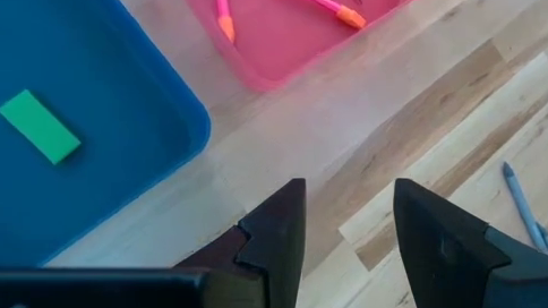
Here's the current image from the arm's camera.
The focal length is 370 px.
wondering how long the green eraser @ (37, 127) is 4.9 centimetres.
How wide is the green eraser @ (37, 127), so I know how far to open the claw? 2.1 centimetres.
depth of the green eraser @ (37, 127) 23.1 centimetres.
